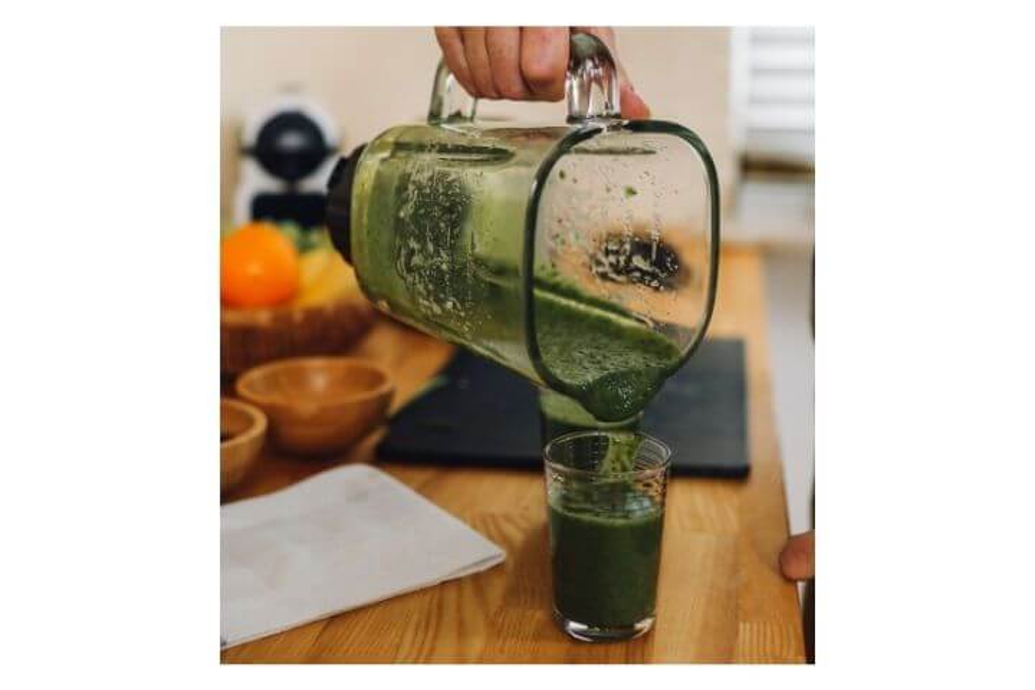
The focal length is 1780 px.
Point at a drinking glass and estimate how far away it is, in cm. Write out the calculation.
Pixel: (605, 531)
Opposite edges: (604, 640), (607, 431)
Apparent span = √((607 − 604)² + (640 − 431)²) = 209 px
Actual span ≈ 13.9 cm
Distance from the camera = focal length × actual span ÷ apparent span = 1780 × 13.9 ÷ 209 = 118.4 cm
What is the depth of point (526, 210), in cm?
107.3
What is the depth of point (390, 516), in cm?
135.2
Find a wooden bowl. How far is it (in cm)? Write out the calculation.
Pixel: (319, 400)
Opposite edges: (237, 393), (390, 403)
Apparent span = √((390 − 237)² + (403 − 393)²) = 153 px
Actual span ≈ 12.6 cm
Distance from the camera = focal length × actual span ÷ apparent span = 1780 × 12.6 ÷ 153 = 146.6 cm
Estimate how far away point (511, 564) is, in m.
1.294
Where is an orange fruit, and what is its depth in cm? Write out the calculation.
Pixel: (258, 268)
Opposite edges: (252, 305), (265, 223)
Apparent span = √((265 − 252)² + (305 − 223)²) = 83 px
Actual span ≈ 7.8 cm
Distance from the camera = focal length × actual span ÷ apparent span = 1780 × 7.8 ÷ 83 = 167.3 cm
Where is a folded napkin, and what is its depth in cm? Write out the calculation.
Pixel: (335, 551)
Opposite edges: (223, 574), (465, 525)
Apparent span = √((465 − 223)² + (574 − 525)²) = 247 px
Actual span ≈ 18.0 cm
Distance from the camera = focal length × actual span ÷ apparent span = 1780 × 18.0 ÷ 247 = 129.7 cm
